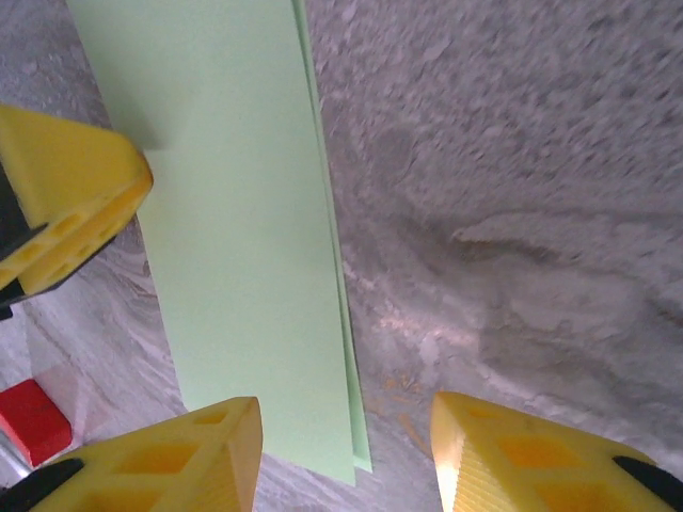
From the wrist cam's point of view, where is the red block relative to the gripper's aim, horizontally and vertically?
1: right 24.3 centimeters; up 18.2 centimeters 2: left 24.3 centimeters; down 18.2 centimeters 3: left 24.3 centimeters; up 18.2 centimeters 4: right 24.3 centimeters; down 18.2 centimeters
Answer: 2
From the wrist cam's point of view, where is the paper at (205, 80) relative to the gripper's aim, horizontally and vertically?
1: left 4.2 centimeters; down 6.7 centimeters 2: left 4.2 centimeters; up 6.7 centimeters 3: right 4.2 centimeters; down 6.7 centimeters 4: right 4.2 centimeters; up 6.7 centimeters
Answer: 2
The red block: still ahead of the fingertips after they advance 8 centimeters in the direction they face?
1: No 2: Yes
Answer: 2
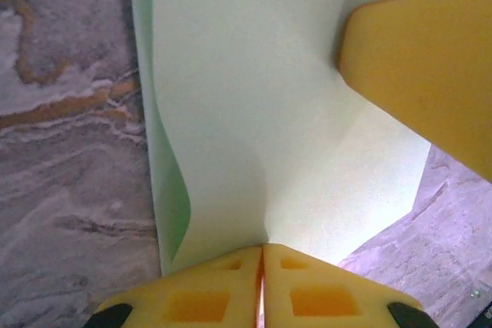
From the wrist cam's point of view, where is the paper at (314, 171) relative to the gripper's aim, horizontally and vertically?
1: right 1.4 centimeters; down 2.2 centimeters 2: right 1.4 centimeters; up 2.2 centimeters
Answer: 2
